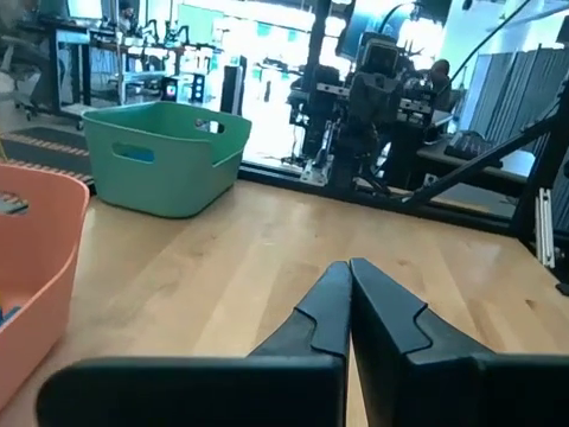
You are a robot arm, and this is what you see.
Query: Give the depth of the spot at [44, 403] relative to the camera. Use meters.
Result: 0.038 m
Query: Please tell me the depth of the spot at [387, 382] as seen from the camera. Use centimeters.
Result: 7.2 cm
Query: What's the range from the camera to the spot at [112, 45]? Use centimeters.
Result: 434.9 cm
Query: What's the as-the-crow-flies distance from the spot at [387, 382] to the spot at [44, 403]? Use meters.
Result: 0.056 m
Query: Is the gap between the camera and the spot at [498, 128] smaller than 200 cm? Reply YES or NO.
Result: NO
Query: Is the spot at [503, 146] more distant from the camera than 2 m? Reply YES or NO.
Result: NO
